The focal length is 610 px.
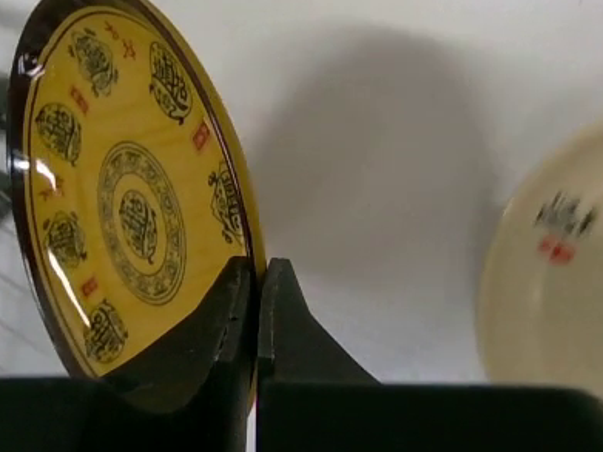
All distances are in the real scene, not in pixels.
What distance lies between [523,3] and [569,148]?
2.18 inches

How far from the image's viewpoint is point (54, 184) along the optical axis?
0.209 m

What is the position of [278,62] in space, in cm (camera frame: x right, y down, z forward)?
(-1.0, -7.3, 26.6)

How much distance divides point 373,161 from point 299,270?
2.34 inches

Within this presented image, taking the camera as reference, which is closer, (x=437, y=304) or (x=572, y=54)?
(x=572, y=54)

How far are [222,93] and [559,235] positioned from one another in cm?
15.8

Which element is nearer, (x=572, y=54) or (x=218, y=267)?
(x=218, y=267)

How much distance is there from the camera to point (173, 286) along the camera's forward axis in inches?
7.31

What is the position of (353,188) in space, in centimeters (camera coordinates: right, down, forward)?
(2.2, -1.6, 25.4)

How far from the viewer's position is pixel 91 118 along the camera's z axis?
0.629 feet

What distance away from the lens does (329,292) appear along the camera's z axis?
26.4cm

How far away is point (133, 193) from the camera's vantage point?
191mm

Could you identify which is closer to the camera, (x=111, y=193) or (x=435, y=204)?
(x=111, y=193)

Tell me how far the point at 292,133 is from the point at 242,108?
0.094 feet

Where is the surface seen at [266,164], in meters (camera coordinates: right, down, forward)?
(-0.016, -0.028, 0.274)

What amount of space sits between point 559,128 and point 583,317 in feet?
0.219

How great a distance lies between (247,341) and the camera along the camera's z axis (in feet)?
0.325

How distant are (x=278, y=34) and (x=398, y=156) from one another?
7.8 centimetres

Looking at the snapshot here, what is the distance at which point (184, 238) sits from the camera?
0.178 m

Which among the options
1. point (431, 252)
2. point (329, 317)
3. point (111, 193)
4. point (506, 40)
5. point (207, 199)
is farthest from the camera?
point (329, 317)

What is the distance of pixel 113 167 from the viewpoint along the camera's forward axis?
19.4cm

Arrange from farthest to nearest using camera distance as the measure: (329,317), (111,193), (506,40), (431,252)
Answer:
1. (329,317)
2. (431,252)
3. (506,40)
4. (111,193)

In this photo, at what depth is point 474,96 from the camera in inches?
8.93
